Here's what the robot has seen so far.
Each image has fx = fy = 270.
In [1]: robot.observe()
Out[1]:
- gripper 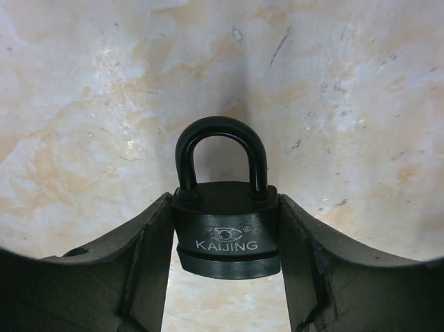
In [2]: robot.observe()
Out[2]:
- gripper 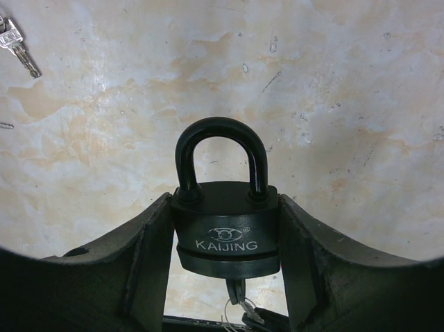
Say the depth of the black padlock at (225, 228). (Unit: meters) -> approximately 0.124 metres
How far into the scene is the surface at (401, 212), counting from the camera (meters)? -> approximately 0.252 metres
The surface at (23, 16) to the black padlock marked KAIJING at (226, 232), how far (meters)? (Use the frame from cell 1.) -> approximately 0.145 metres
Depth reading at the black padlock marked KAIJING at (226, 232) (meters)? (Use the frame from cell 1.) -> approximately 0.123 metres
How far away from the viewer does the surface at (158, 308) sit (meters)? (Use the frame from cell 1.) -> approximately 0.110 metres
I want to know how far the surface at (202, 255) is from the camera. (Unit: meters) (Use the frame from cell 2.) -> approximately 0.133 metres
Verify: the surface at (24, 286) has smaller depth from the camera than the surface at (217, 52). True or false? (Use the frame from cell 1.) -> true
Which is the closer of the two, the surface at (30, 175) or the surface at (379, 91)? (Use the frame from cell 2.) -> the surface at (379, 91)
